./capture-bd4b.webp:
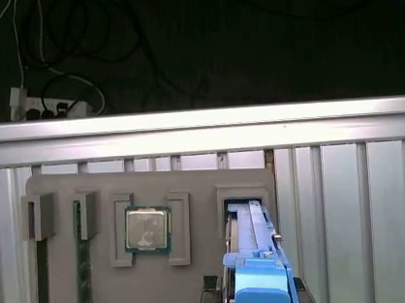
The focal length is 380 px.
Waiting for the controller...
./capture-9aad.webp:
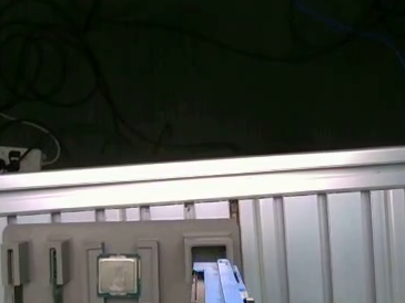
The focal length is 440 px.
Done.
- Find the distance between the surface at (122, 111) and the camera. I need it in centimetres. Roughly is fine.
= 125
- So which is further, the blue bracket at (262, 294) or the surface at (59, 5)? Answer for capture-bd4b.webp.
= surface at (59, 5)
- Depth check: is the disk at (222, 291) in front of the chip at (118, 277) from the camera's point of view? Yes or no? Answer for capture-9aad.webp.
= yes
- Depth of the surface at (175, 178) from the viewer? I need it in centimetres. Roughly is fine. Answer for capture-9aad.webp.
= 39
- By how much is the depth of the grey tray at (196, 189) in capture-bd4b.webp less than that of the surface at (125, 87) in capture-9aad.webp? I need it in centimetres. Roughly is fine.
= 93
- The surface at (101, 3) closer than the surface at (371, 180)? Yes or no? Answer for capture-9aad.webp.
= no
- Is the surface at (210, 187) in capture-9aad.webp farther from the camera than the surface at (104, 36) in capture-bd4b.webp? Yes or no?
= no
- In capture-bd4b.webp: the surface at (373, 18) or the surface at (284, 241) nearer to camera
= surface at (284, 241)
